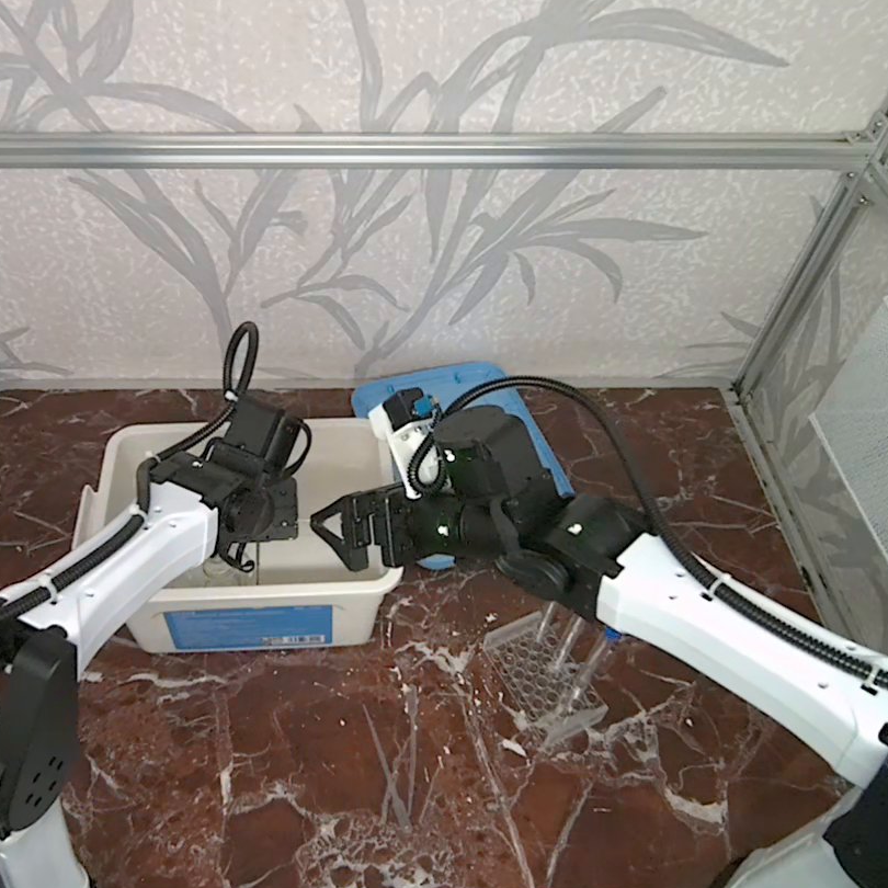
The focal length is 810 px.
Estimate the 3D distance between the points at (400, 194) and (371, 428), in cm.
45.2
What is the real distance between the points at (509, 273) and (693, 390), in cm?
38.1
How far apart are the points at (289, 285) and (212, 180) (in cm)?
19.1
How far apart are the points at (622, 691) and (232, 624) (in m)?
0.450
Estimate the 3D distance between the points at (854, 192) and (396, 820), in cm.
92.3
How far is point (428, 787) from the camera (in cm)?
86.0
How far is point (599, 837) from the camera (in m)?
0.830
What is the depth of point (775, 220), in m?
1.075
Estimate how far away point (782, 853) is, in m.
0.581
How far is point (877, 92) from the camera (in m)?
0.935
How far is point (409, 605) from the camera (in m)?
1.002
